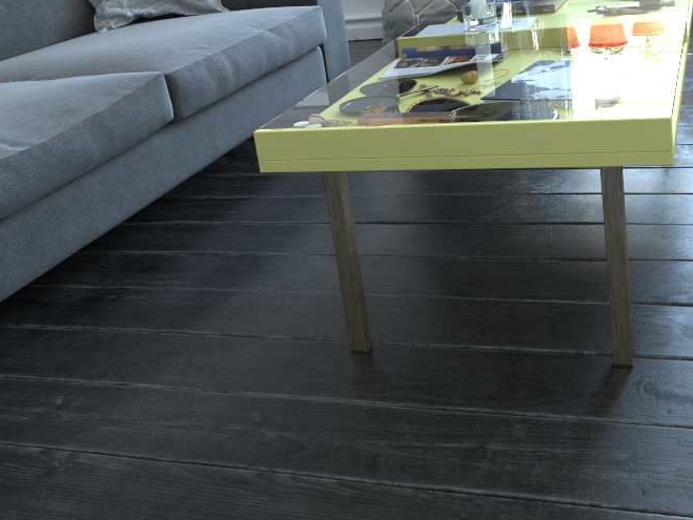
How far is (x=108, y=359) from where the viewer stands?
5.47 ft

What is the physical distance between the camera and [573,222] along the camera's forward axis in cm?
192

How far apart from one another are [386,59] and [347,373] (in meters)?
8.11

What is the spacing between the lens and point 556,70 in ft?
26.4

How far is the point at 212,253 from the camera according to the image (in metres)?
2.06

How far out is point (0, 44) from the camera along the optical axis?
2.67m

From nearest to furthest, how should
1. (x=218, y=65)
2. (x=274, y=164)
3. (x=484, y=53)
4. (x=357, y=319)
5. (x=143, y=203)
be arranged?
(x=274, y=164) < (x=357, y=319) < (x=143, y=203) < (x=218, y=65) < (x=484, y=53)

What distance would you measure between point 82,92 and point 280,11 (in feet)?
3.26

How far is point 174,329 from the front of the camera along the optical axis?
5.68 feet

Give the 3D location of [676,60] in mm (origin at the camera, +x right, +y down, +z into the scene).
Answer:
(2711, -1624, 7345)

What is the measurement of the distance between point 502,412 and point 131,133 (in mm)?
1102

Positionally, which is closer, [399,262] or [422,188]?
[399,262]

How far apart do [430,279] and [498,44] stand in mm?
6594

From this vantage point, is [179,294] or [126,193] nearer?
[179,294]

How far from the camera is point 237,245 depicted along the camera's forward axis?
81.9 inches

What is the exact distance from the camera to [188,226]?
224cm

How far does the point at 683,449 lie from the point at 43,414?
3.14 feet

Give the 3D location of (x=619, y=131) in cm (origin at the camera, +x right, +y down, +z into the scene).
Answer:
(36, -17, 118)

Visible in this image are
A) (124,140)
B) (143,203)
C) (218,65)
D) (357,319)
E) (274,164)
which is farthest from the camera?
(218,65)

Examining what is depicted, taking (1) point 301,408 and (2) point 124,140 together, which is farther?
(2) point 124,140

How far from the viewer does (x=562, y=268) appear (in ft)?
5.67

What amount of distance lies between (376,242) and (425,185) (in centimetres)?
34

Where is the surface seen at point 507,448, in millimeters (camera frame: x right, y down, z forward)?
(213, 246, 1258)
